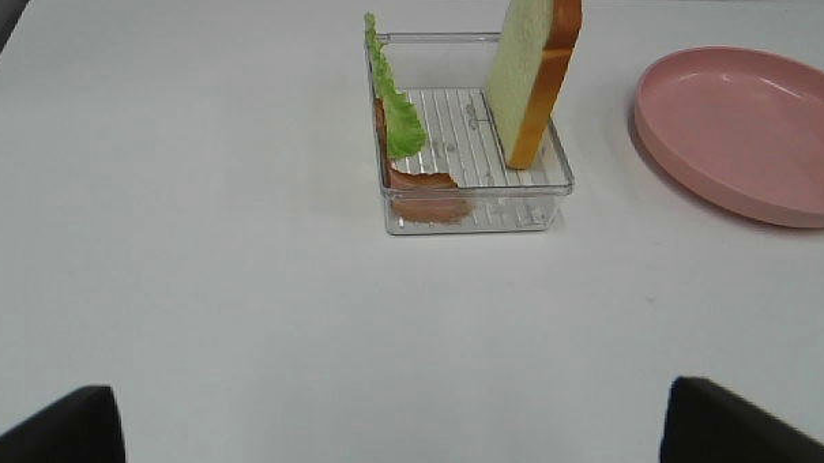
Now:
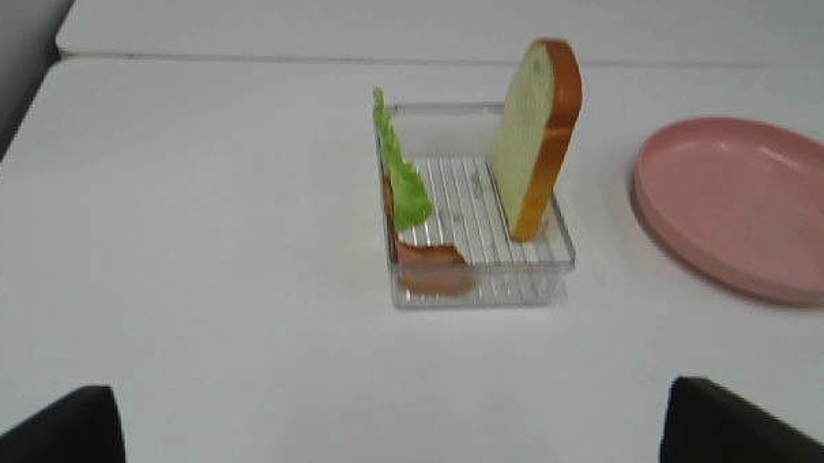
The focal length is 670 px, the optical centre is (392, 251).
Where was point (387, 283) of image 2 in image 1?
[380, 211]
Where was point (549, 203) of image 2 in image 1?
[547, 130]
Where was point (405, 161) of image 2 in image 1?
[398, 92]
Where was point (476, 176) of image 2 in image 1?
[471, 107]
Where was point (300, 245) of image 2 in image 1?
[290, 175]
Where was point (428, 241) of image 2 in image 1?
[422, 170]
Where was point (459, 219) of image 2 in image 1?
[454, 150]
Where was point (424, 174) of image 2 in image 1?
[417, 106]
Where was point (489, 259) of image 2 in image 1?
[484, 186]
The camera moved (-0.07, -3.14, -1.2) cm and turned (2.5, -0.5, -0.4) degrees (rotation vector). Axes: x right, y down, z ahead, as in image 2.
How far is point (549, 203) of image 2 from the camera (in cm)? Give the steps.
In image 1: (547, 130)
Lens distortion: small
Without the rotation = (547, 130) rotated by (-2.5, 0.5, 0.4) degrees = (553, 161)
Shift in y = 161 - 203 = -42 px
Pixels from centre = 161 - 251 = -90 px
Depth = (focal length * move down - pixels from centre * move ahead) / shift = (670 * (-3.14) - (-90) * (-1.2)) / (-42) = (-2103.8 - 108) / (-42) = -2211.8 / (-42) = 52.7 cm
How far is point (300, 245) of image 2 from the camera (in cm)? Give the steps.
In image 1: (290, 175)
Lens distortion: small
Without the rotation = (290, 175) rotated by (-2.5, 0.5, 0.4) degrees = (297, 204)
Shift in y = 204 - 245 = -41 px
Pixels from centre = 204 - 251 = -47 px
Depth = (focal length * move down - pixels from centre * move ahead) / shift = (670 * (-3.14) - (-47) * (-1.2)) / (-41) = (-2103.8 - 56.4) / (-41) = -2160.2 / (-41) = 52.7 cm
